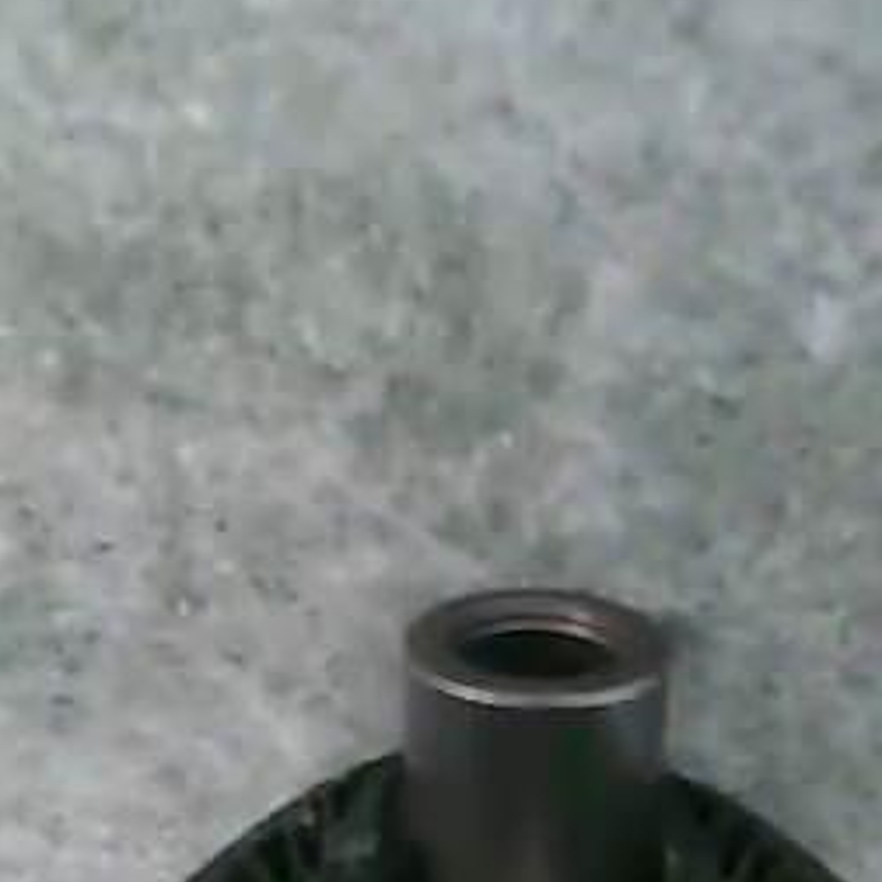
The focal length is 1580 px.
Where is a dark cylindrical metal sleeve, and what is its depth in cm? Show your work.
Location: (530, 684)
Edge pixels: (416, 852), (654, 859)
Span in the image = √((654 - 416)² + (859 - 852)²) = 238 px
Actual span ≈ 1.7 cm
Distance = focal length × actual span / span in the image = 1580 × 1.7 / 238 = 11.3 cm
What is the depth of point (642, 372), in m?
0.116
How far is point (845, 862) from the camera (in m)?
0.127
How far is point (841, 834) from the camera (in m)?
0.126
